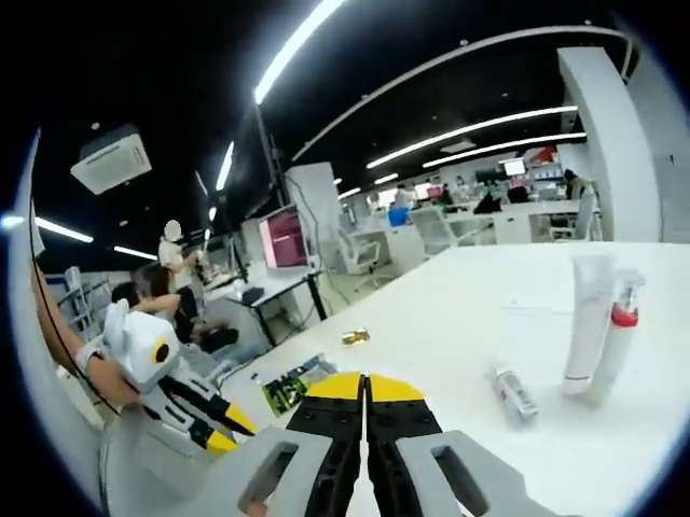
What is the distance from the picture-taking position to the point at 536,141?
3361 millimetres

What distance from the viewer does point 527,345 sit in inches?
11.85

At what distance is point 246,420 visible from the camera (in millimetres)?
188

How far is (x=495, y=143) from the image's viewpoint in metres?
3.976

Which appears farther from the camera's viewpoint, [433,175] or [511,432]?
[433,175]

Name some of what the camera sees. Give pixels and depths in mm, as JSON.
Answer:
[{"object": "green sachet", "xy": [289, 385], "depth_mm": 384}, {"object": "small bottle", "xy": [514, 390], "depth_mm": 203}, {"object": "small gold packet", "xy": [357, 336], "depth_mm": 519}]

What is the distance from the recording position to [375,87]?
89.34 inches

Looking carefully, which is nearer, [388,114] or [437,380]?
[437,380]

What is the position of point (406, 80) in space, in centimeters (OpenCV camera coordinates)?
(62.2, -250.8, 218.0)

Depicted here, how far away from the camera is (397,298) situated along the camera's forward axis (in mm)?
681

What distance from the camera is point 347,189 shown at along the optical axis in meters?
5.129

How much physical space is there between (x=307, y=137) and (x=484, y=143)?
3.913 meters

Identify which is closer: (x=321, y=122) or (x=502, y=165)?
(x=321, y=122)

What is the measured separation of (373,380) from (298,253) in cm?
71.8

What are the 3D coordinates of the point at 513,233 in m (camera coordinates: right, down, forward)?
(1.495, -0.360, 1.833)

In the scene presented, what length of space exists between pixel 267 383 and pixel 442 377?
13.27 inches

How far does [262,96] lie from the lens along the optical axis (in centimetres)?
158.4

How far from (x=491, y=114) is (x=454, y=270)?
432.5cm
